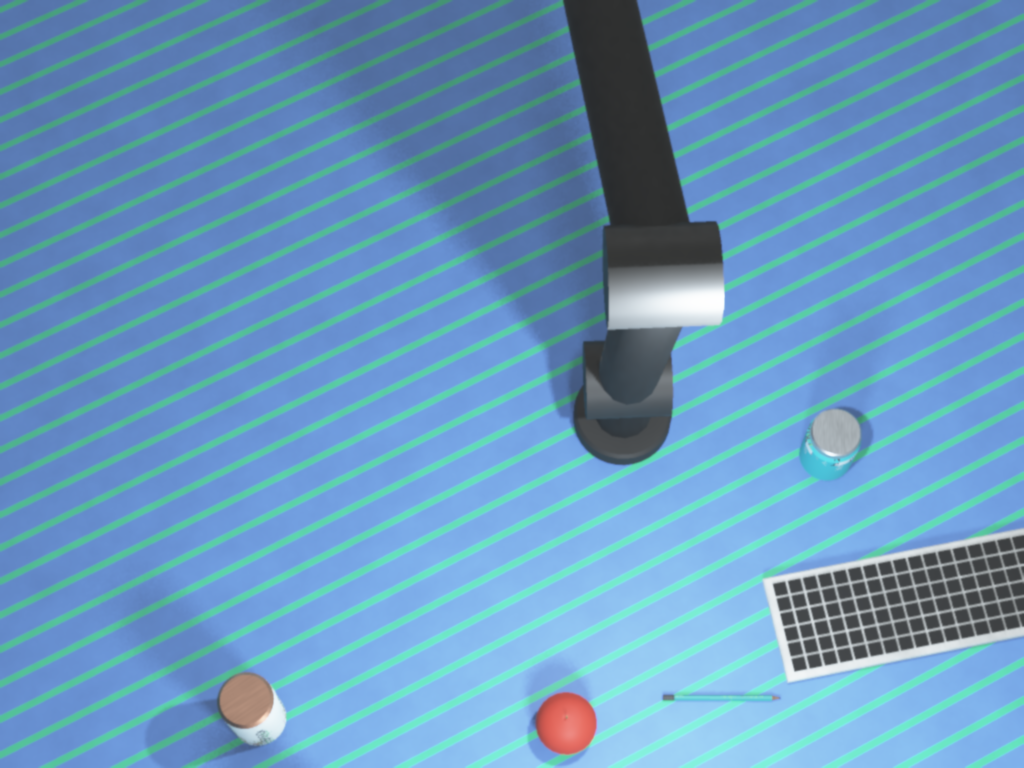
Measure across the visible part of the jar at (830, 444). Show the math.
Physical span ≈ 6.5 cm
Edge pixels: (806, 432), (854, 456)
Span in pixels = sqrt((854 - 806)^2 + (456 - 432)^2) = 54 px
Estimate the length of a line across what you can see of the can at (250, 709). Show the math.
Physical span ≈ 6.4 cm
Edge pixels: (227, 724), (275, 693)
Span in pixels = sqrt((275 - 227)^2 + (724 - 693)^2) = 57 px
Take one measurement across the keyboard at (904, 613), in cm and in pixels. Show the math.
Physical span ≈ 13.0 cm
Edge pixels: (892, 553), (913, 657)
Span in pixels = sqrt((913 - 892)^2 + (657 - 553)^2) = 106 px
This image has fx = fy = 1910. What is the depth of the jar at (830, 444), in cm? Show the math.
Distance from the camera = focal length * physical span / span in pixels = 1910 * 6.5 / 54 = 229.9 cm
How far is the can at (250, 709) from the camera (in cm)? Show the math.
Distance from the camera = focal length * physical span / span in pixels = 1910 * 6.4 / 57 = 214.5 cm
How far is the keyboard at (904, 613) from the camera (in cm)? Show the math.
Distance from the camera = focal length * physical span / span in pixels = 1910 * 13.0 / 106 = 234.2 cm
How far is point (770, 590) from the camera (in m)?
2.345
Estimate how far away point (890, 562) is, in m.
2.353
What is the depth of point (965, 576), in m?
2.349
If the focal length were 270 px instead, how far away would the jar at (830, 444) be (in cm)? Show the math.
Distance from the camera = focal length * physical span / span in pixels = 270 * 6.5 / 54 = 32.5 cm
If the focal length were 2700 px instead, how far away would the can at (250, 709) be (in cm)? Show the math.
Distance from the camera = focal length * physical span / span in pixels = 2700 * 6.4 / 57 = 303.2 cm
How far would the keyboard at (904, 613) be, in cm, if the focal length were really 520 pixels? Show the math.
Distance from the camera = focal length * physical span / span in pixels = 520 * 13.0 / 106 = 63.8 cm
